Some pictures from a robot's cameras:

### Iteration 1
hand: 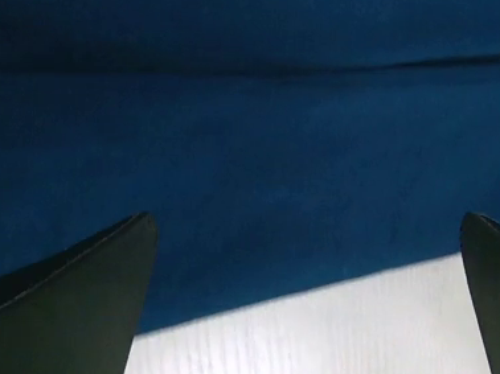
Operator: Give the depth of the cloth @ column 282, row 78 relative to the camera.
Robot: 19 centimeters

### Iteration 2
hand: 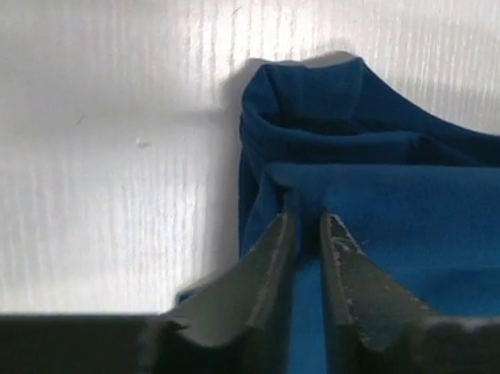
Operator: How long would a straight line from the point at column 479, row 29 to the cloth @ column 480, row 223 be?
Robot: 9 centimeters
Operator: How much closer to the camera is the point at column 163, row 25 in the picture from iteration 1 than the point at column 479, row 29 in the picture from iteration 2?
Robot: 3 centimeters
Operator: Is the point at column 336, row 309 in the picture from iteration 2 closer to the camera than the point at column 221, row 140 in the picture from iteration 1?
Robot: yes
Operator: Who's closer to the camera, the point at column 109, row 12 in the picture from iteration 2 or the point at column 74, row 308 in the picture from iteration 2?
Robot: the point at column 109, row 12 in the picture from iteration 2
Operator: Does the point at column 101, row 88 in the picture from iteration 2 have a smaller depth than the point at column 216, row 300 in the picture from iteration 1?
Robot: yes
